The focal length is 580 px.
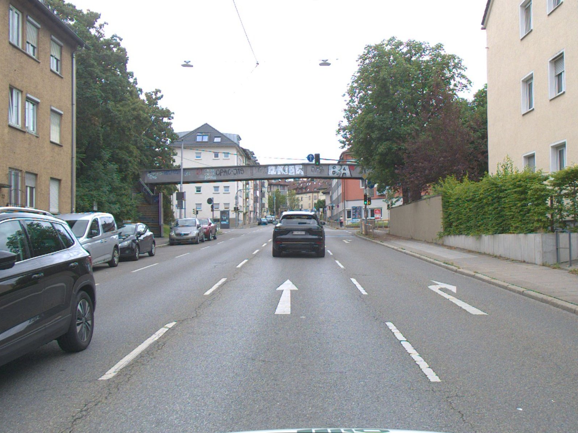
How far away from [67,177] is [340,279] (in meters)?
16.8

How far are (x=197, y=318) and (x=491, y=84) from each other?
73.1 ft

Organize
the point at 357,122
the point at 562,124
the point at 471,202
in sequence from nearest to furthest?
the point at 562,124 → the point at 471,202 → the point at 357,122

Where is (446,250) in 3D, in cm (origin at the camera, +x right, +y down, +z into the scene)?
(615, 128, 2251)

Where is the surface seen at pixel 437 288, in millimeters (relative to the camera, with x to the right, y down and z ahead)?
(3185, 1469, 12386)

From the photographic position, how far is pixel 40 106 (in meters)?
23.7

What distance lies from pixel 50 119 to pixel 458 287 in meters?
19.0

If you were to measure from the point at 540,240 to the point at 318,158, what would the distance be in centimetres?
3277

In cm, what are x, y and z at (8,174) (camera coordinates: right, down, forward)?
(-994, -142, 2114)

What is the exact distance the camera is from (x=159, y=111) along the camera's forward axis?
61298 mm

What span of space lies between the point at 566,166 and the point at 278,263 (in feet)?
33.7

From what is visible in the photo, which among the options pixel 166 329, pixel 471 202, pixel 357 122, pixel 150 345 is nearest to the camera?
pixel 150 345

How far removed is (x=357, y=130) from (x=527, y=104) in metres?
16.7

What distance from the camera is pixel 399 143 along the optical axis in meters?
33.2

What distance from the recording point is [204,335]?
7.78 meters

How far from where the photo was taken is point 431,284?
1315 centimetres

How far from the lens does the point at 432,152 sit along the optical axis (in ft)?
102

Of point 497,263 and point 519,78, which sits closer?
point 497,263

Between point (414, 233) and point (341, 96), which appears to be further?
point (341, 96)

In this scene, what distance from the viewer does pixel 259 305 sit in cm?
1012

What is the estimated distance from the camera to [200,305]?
10.2m

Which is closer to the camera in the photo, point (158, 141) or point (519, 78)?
point (519, 78)

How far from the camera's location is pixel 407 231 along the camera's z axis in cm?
3588
